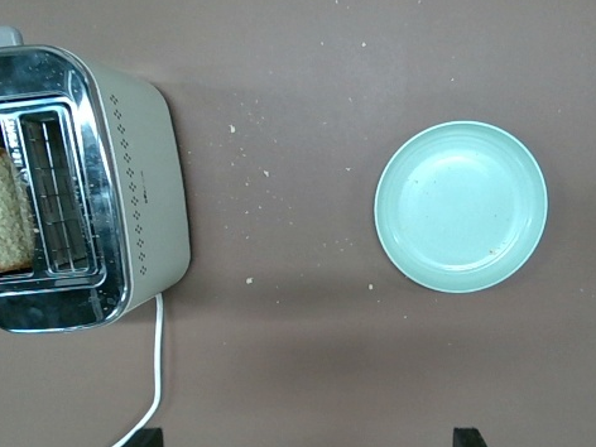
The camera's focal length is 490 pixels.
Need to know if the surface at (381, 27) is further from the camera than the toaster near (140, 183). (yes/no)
Yes
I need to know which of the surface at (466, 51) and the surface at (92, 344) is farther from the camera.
surface at (92, 344)
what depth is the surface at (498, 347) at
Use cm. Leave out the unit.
58.6
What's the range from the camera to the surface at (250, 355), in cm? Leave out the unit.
62.9
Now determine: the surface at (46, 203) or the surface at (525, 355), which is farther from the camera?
surface at (525, 355)
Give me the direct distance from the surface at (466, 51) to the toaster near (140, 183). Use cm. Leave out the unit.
38.3
